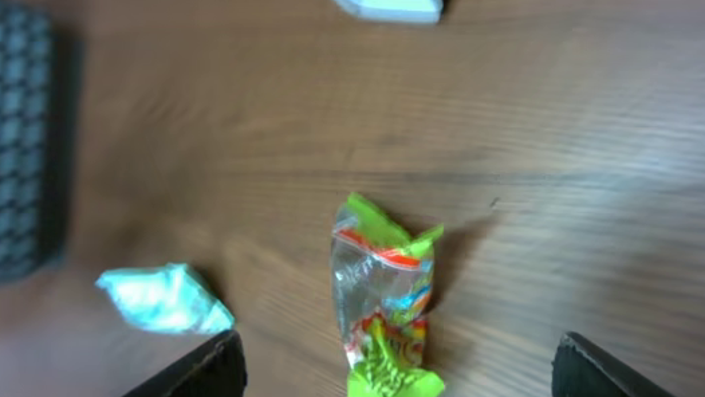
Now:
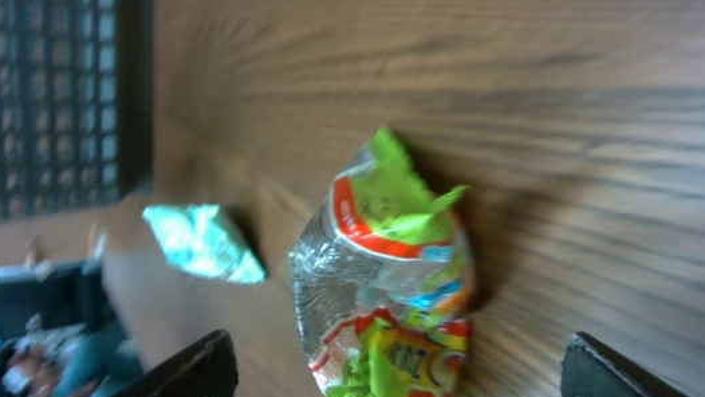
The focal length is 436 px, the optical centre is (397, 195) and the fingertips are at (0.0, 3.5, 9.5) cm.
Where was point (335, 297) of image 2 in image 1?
[355, 304]
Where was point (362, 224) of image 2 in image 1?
[382, 251]
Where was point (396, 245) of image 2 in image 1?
[409, 260]
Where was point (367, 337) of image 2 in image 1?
[372, 330]
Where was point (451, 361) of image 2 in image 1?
[416, 347]
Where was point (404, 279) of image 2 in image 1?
[405, 284]
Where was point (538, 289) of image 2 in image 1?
[470, 290]
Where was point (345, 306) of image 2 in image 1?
[357, 311]
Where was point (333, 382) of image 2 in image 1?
[359, 359]
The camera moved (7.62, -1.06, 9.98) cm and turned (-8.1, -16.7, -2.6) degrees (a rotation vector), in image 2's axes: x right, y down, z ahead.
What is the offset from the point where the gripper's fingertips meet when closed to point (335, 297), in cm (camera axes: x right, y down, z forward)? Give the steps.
In image 1: (355, 304)
Lens distortion: small
With the camera's turn undone = (355, 304) rotated by (8.1, 16.7, 2.6) degrees = (479, 242)
Shift in x = 479 - 335 = 144 px
Pixels from centre = 479 - 397 = 82 px
Depth = (focal length · move right - pixels from centre · move ahead) / shift = (436 · 7.62 - 82 · 9.98) / 144 = (3322.32 - 818.36) / 144 = 2503.96 / 144 = 17.4 cm
Right of the camera = (x - centre x) · depth / focal length = (335 - 397) · 17.4 / 436 = -2.5 cm
Down from the camera = (y - centre y) · depth / focal length = (297 - 195) · 17.4 / 436 = 4.1 cm
From the fingertips = (right, down, depth) - fingertips = (-2.5, 4.1, 17.4) - (0.0, 3.5, 9.5) = (-2.5, 0.6, 7.9) cm
Between the fingers? no
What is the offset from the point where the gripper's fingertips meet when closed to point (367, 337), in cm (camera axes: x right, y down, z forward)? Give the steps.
In image 1: (372, 330)
Lens distortion: small
With the camera's turn undone = (372, 330) rotated by (8.1, 16.7, 2.6) degrees = (495, 269)
Shift in x = 495 - 367 = 128 px
Pixels from centre = 495 - 397 = 98 px
Depth = (focal length · move right - pixels from centre · move ahead) / shift = (436 · 7.62 - 98 · 9.98) / 128 = (3322.32 - 978.04) / 128 = 2344.28 / 128 = 18.3 cm
Right of the camera = (x - centre x) · depth / focal length = (367 - 397) · 18.3 / 436 = -1.3 cm
Down from the camera = (y - centre y) · depth / focal length = (337 - 195) · 18.3 / 436 = 6.0 cm
From the fingertips = (right, down, depth) - fingertips = (-1.3, 6.0, 18.3) - (0.0, 3.5, 9.5) = (-1.3, 2.5, 8.8) cm
Between the fingers? no
